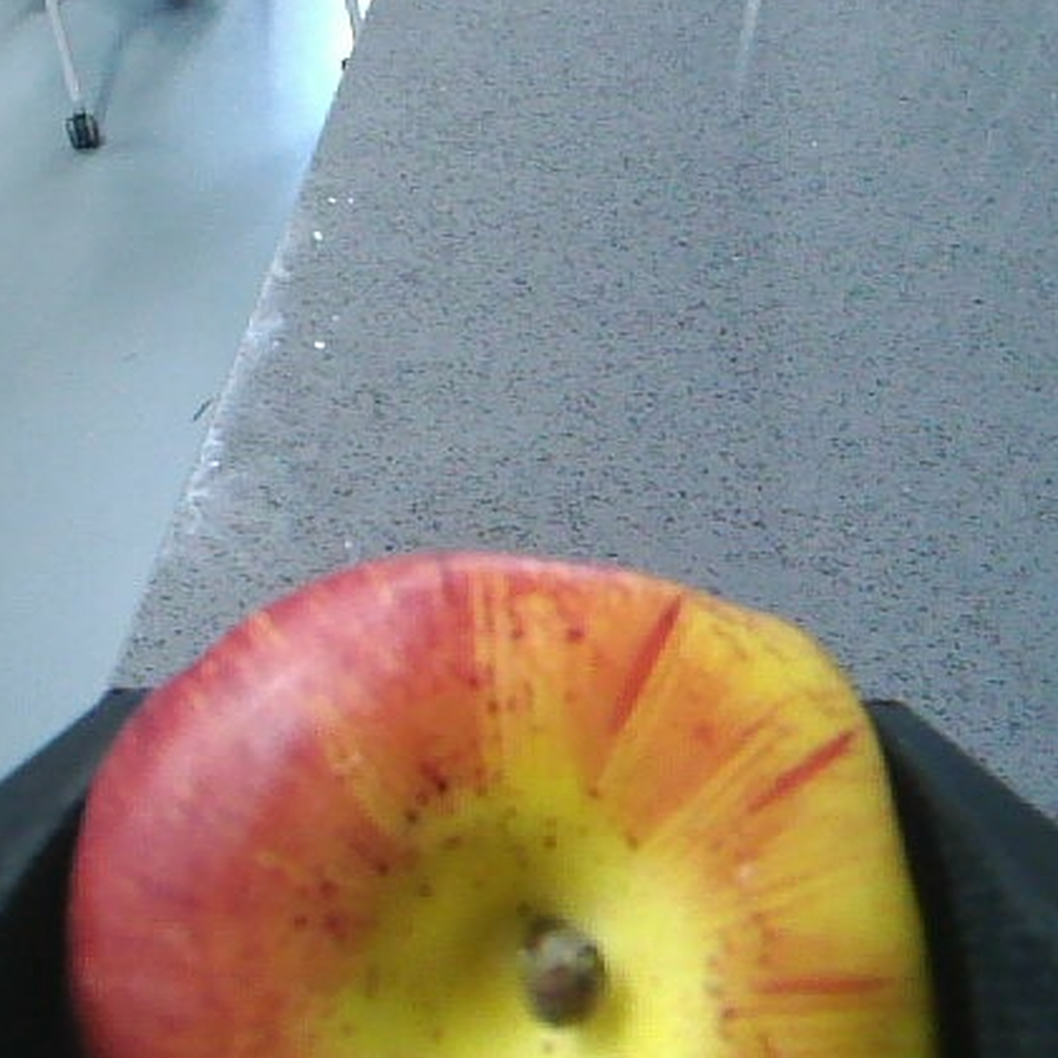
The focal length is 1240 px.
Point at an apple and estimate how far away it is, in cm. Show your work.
Pixel: (505, 842)
Opposite edges: (79, 836), (900, 836)
Size in pixels = 900 - 79 = 821 px
Physical size ≈ 6.0 cm
Depth = focal length × physical size / size in pixels = 1240 × 6.0 / 821 = 9.1 cm
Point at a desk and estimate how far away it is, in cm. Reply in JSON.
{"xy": [845, 290], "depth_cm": 67.3}
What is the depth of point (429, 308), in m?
0.653
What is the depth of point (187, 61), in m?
2.362
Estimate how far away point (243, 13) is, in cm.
248.3
